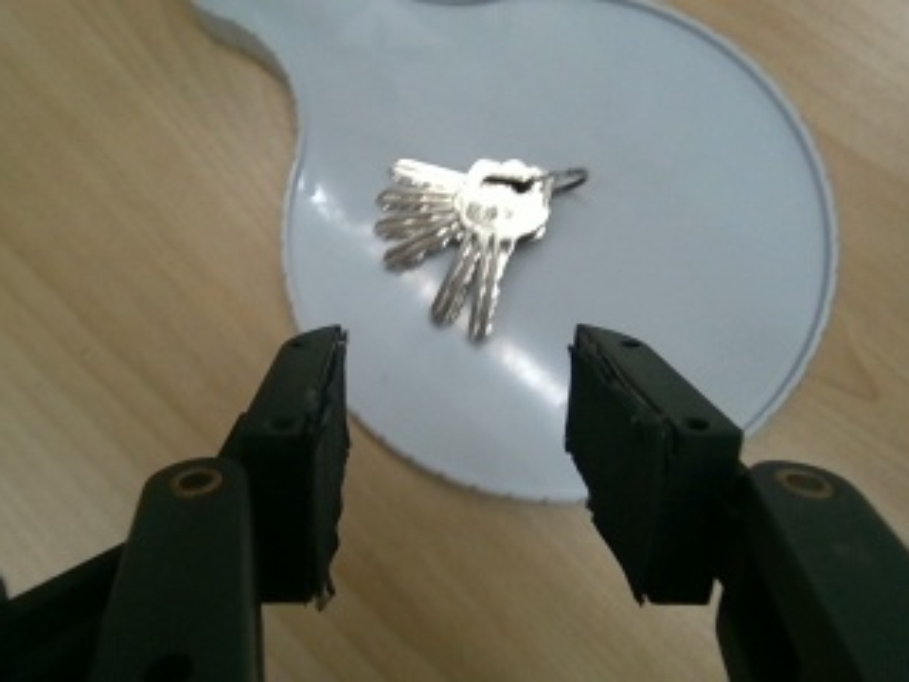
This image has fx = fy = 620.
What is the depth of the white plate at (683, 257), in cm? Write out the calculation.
Physical span ~ 16.9 cm
Edges: (285, 250), (836, 250)
Span in pixels = 836 - 285 = 551 px
Distance from the camera = focal length * physical span / span in pixels = 620 * 16.9 / 551 = 19.0 cm
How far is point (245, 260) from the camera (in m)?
0.21
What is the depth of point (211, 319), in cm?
20.7
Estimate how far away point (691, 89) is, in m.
0.20
